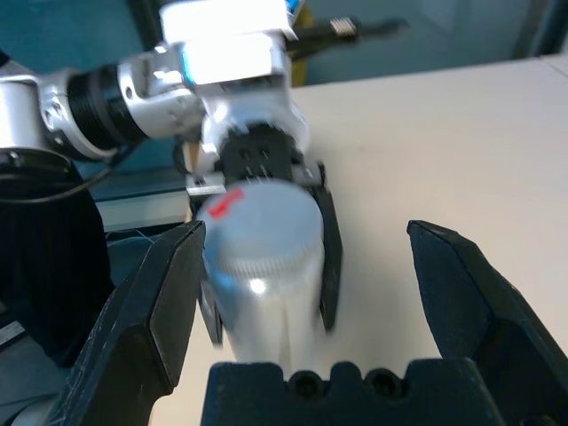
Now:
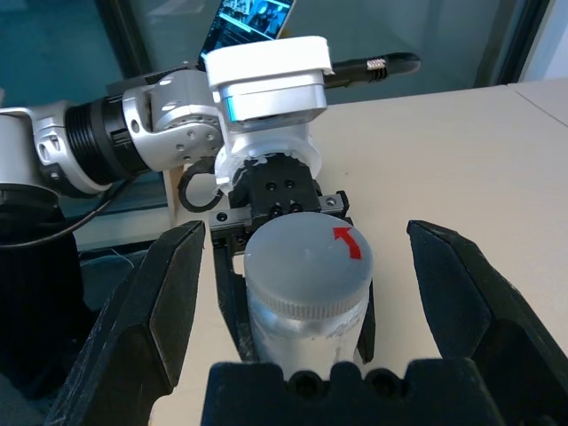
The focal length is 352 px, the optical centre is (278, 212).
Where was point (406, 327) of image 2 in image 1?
[409, 304]
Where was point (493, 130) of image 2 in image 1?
[519, 109]
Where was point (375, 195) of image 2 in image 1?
[387, 175]
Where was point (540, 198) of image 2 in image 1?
[564, 179]
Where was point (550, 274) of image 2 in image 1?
[567, 257]
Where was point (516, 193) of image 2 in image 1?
[538, 173]
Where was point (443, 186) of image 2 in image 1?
[459, 166]
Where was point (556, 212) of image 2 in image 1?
out of view
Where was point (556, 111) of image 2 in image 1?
out of view
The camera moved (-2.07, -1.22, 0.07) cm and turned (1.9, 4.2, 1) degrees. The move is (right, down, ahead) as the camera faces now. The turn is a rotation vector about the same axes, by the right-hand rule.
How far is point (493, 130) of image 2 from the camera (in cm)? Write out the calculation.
Match in image 1: (519, 109)
Lens distortion: small
Corrected for the turn = (519, 109) rotated by (-1.9, -4.2, -1) degrees = (479, 122)
Shift in x = 479 − 493 = -14 px
Pixels from centre = 479 − 278 = 201 px
Depth = (focal length × move right − pixels from centre × move ahead) / shift = (352 × (-2.07) − 201 × 0.07) / (-14) = (-728.64 − 14.07) / (-14) = -742.71 / (-14) = 53.1 cm
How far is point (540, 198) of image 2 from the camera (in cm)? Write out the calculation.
Match in image 1: (564, 179)
Lens distortion: small
Corrected for the turn = (564, 179) rotated by (-1.9, -4.2, -1) degrees = (522, 188)
Shift in x = 522 − 540 = -18 px
Pixels from centre = 522 − 278 = 244 px
Depth = (focal length × move right − pixels from centre × move ahead) / shift = (352 × (-2.07) − 244 × 0.07) / (-18) = (-728.64 − 17.08) / (-18) = -745.72 / (-18) = 41.4 cm
